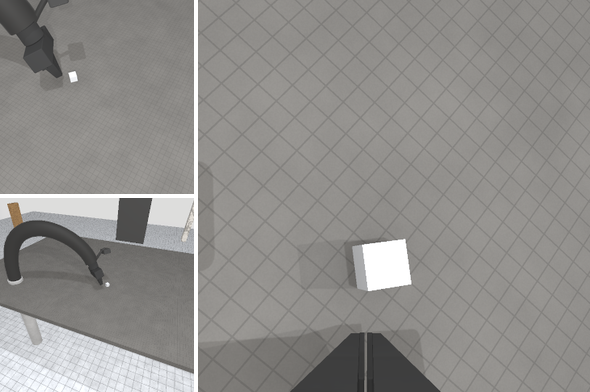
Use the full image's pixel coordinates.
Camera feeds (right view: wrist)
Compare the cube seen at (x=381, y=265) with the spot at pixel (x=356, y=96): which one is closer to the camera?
the cube seen at (x=381, y=265)
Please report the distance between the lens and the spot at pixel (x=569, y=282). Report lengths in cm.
22.9 cm
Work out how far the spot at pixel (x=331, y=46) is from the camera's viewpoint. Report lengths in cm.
20.7 cm
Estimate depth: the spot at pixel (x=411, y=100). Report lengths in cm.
21.6 cm
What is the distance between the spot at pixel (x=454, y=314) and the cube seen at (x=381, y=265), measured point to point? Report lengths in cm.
5.1 cm
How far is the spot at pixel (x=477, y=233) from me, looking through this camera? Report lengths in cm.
21.6 cm
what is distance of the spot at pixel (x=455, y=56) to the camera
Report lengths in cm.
22.8 cm
